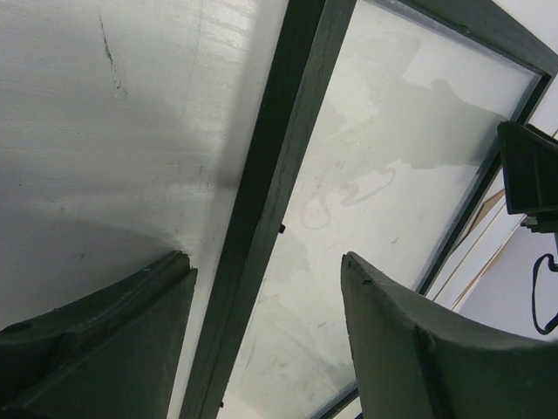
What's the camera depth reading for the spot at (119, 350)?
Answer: Around 8.4 centimeters.
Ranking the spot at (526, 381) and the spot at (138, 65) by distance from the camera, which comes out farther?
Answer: Probably the spot at (138, 65).
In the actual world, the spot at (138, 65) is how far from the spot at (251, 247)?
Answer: Looks like 8.4 centimeters.
